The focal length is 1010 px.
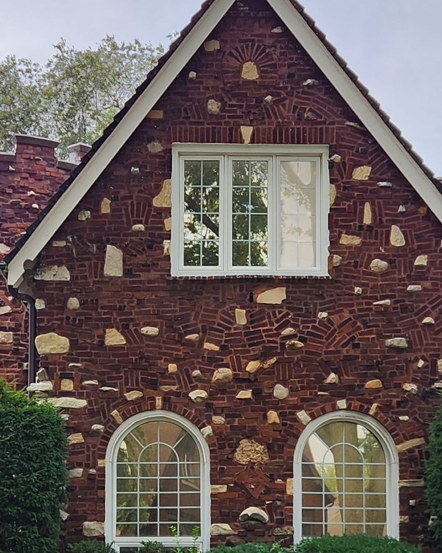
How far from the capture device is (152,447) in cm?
1230

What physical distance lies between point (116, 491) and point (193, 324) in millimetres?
2272

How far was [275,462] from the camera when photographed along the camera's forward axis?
40.1 ft

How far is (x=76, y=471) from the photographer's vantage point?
12.0 m

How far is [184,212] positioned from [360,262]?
7.62 ft

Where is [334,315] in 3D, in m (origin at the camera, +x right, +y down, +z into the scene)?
(1.42, 0.48, 12.73)

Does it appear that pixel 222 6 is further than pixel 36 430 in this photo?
Yes

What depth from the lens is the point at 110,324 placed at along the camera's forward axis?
12.6m

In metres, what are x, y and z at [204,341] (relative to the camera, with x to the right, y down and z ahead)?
(-0.21, 0.80, 12.55)

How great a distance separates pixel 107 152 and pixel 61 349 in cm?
250

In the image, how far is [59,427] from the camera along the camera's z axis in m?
11.7

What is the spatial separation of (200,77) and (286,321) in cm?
332

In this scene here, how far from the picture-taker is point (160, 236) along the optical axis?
42.0 feet

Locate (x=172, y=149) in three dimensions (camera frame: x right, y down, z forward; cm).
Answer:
(-62, -160, 1306)

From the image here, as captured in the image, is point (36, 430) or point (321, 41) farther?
point (321, 41)

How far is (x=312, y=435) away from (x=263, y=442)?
0.62 m

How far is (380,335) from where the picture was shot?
12.7m

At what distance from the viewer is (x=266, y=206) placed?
13.2 metres

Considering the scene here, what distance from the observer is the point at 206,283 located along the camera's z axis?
12.7 meters

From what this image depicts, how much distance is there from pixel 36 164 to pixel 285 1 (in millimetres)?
6901
